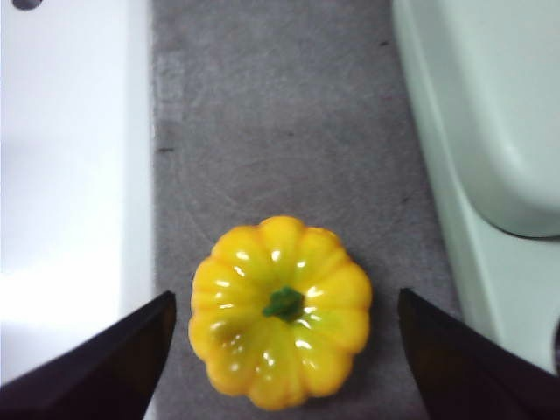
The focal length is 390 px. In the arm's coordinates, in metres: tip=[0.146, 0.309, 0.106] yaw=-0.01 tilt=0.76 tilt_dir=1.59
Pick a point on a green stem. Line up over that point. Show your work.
Green stem: at (286, 301)
Where the gripper would land: (290, 316)
Error right in the image ≈ -0.001 m
Error up in the image ≈ 0.006 m
Image right, in the arm's axes = (cos(yaw), sin(yaw)) = (cos(-0.01), sin(-0.01)) = (1.000, -0.010)
Image up, in the arm's axes = (-sin(yaw), cos(yaw)) = (0.010, 1.000)
Move = error right × image right + error up × image up = -0.001 × (1.000, -0.010) + 0.006 × (0.010, 1.000) = (-0.001, 0.006) m
Goal = tip + move = (0.146, 0.309) + (-0.001, 0.006) = (0.145, 0.315) m
Length of the move = √((-0.001)² + 0.006²) = 0.006 m
Already lined up (within 0.02 m)? 0.006 < 0.02, so yes
